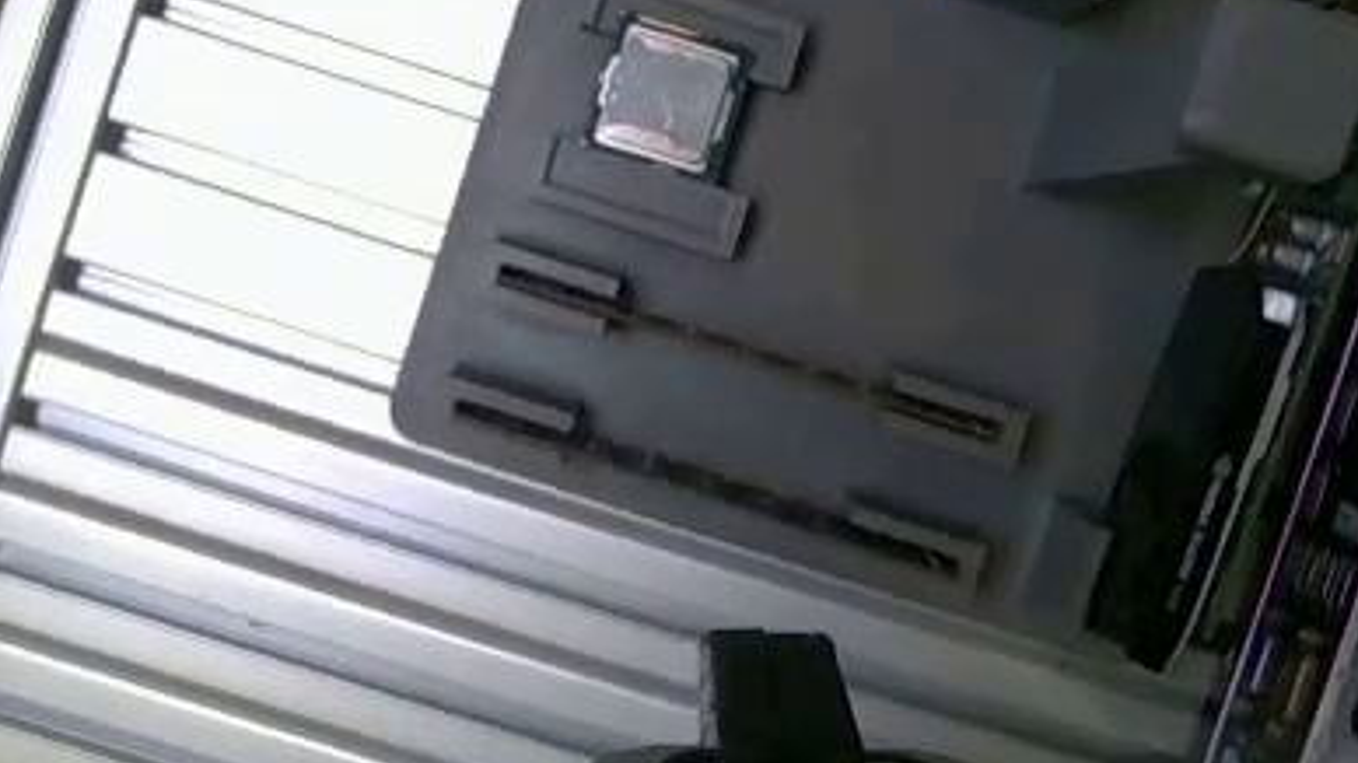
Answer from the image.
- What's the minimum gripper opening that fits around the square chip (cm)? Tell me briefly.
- 4 cm or so.
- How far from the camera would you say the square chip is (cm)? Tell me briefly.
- Looks like 36 cm.
